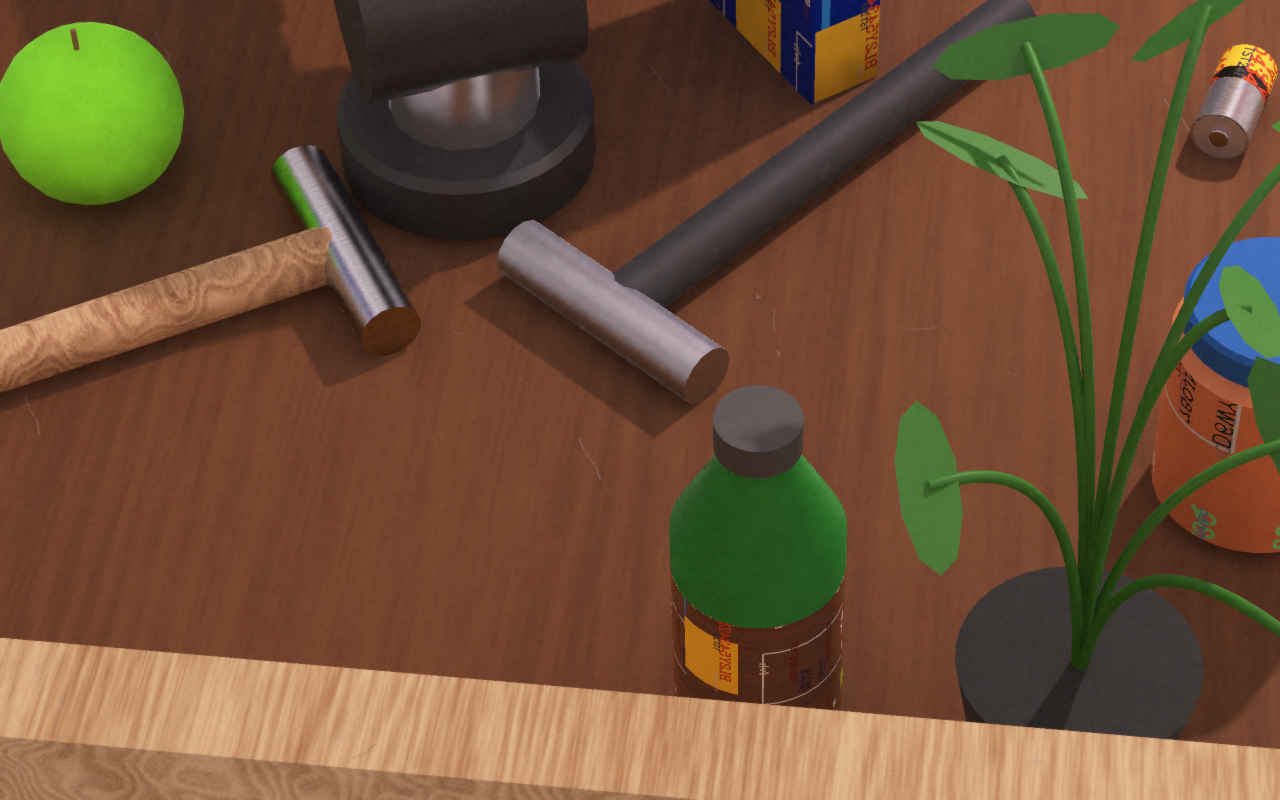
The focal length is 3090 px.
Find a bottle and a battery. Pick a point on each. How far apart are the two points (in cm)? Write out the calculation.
Bottle: pixel (758, 564), depth ≈ 103.6 cm
Battery: pixel (1234, 102), depth ≈ 134.9 cm
Offset across the image ≈ 28.7 cm
Depth offset = 134.9 - 103.6 = 31.3 cm
Straight-line distance = sqrt(offset across the image^2 + depth offset^2) = sqrt(28.7^2 + 31.3^2) = 42.5 cm
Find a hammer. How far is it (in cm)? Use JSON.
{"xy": [728, 224], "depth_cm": 130.9}
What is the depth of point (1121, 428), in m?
1.255
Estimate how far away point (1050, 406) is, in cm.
126.5
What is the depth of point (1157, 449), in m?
1.212
